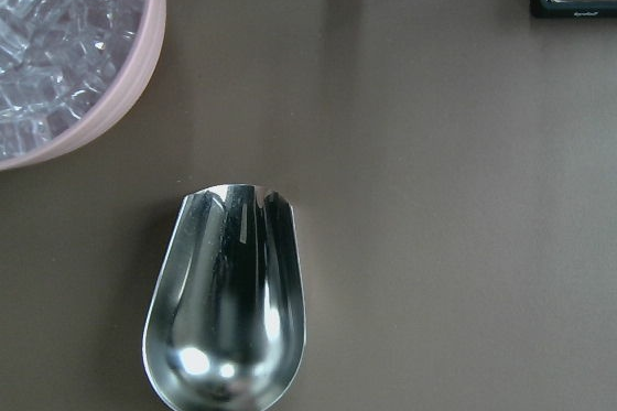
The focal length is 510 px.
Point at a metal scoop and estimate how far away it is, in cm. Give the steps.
Pixel: (224, 341)
Endpoints: (147, 316), (301, 357)
Span in pixels = sqrt((301 - 147)**2 + (357 - 316)**2) = 159 px
Actual span ~ 9.7 cm
Distance = focal length * actual span / span in pixels = 510 * 9.7 / 159 = 31.1 cm
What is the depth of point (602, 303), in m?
0.35
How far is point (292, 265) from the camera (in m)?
0.32
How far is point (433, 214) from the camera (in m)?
0.35
